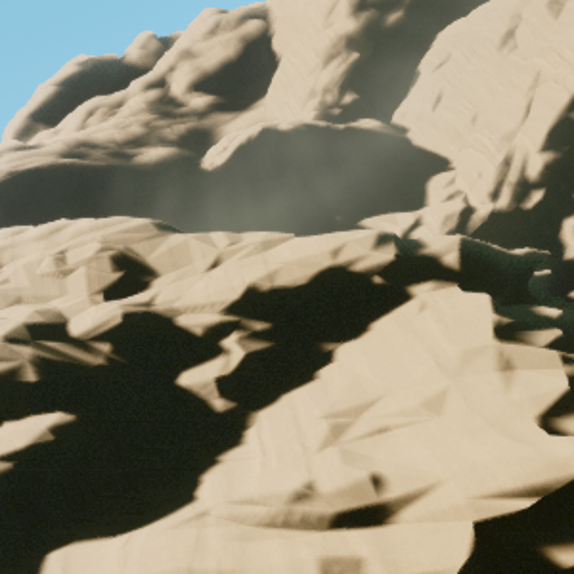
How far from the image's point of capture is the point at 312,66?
72337 millimetres

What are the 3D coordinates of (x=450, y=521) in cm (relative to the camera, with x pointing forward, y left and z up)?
(926, -239, -352)

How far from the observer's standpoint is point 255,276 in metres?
15.7

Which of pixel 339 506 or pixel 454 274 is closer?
pixel 339 506

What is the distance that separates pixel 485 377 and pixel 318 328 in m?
4.50

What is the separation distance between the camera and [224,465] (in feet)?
38.9

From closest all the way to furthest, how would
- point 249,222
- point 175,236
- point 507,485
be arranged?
point 507,485, point 175,236, point 249,222

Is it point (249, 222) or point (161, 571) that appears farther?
point (249, 222)

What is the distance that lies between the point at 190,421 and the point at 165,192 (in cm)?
5662

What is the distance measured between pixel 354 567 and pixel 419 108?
2426 inches

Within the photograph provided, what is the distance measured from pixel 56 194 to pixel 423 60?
4112cm

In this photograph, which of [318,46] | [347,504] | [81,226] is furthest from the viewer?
[318,46]

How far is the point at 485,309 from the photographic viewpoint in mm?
13190

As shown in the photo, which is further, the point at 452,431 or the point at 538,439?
the point at 452,431

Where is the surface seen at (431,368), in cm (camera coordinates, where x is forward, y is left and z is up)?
(1243, -277, -164)

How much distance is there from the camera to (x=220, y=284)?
1605 cm

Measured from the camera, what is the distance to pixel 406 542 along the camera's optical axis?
9.06 meters

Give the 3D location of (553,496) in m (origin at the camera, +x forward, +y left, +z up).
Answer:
(9.28, -3.84, -3.09)

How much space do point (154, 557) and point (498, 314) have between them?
8.25 meters

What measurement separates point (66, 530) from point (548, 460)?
28.6 ft

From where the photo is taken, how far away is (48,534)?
11412mm

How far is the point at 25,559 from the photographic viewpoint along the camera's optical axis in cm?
1115

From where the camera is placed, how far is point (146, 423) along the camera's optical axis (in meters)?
13.4
